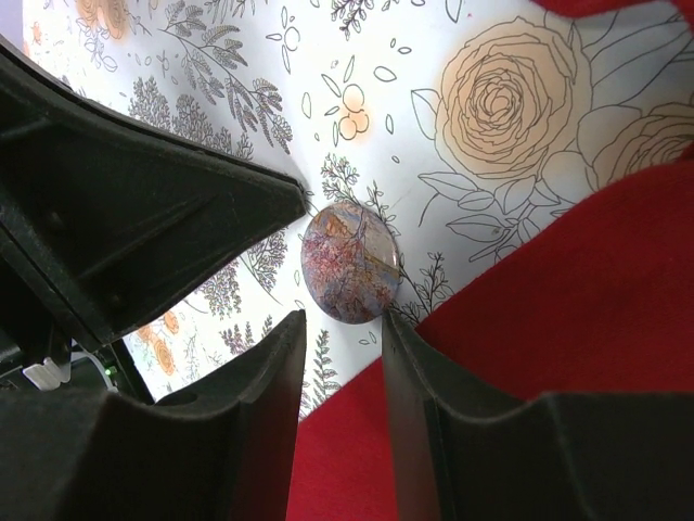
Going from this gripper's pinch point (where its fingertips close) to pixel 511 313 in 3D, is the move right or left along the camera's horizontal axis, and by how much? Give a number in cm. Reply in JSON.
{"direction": "right", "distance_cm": 4.6}

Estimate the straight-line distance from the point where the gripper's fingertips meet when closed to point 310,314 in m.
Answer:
0.037

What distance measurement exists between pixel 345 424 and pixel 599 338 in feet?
0.368

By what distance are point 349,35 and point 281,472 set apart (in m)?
0.129

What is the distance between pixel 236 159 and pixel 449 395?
4.51 inches

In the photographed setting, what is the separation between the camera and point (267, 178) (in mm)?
150

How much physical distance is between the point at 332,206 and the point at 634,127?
0.094 metres

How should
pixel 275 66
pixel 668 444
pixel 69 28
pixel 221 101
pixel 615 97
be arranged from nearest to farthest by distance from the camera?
pixel 668 444
pixel 615 97
pixel 275 66
pixel 221 101
pixel 69 28

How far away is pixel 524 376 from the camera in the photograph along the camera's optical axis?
119 millimetres

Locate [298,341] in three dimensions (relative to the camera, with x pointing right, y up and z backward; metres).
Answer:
(-0.014, -0.022, -0.125)

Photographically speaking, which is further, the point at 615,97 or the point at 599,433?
the point at 615,97

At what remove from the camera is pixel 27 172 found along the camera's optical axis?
0.110 metres

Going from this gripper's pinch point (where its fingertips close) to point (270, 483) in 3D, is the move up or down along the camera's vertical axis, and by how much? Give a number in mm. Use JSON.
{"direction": "down", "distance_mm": 23}

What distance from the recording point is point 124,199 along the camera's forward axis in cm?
12.6

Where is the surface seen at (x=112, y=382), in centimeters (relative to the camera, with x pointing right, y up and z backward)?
(-20.2, -10.1, -36.4)

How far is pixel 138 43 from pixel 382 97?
172 mm

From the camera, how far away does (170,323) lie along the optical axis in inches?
11.25

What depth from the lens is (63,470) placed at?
0.031 m

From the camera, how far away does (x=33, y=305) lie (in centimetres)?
11.4

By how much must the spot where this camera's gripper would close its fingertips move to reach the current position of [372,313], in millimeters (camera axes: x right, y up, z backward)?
(10, 2, -1)

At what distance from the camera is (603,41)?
92mm

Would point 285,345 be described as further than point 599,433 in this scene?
Yes

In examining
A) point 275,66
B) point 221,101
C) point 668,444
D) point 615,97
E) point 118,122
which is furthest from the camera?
point 221,101

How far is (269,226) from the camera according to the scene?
15.6 cm

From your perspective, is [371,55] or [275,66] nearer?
[371,55]

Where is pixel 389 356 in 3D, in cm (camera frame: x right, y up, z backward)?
(1.2, -2.6, -12.2)
